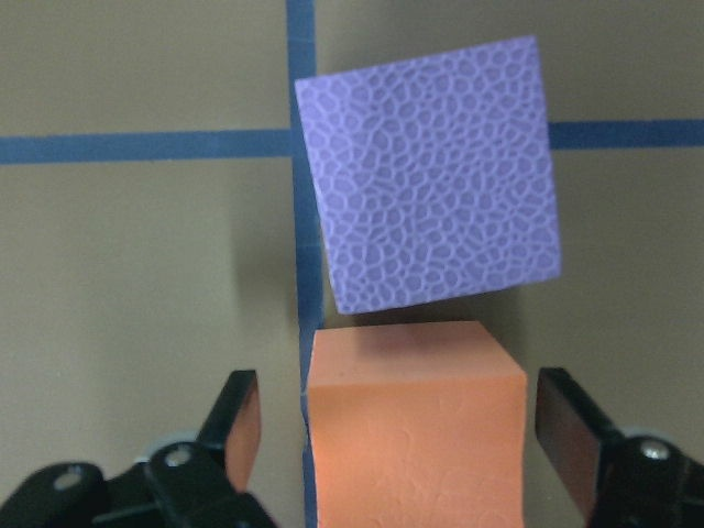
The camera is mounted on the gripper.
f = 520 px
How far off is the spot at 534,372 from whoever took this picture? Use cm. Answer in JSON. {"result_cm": 20.1}
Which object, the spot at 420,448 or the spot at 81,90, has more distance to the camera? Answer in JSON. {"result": "spot at 81,90"}
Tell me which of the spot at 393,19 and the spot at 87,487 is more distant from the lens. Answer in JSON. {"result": "spot at 393,19"}
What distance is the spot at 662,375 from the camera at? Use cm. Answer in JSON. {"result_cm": 20.1}
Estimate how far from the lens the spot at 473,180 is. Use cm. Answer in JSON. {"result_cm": 12.4}
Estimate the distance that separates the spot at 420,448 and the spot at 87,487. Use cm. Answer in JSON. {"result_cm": 8.5}
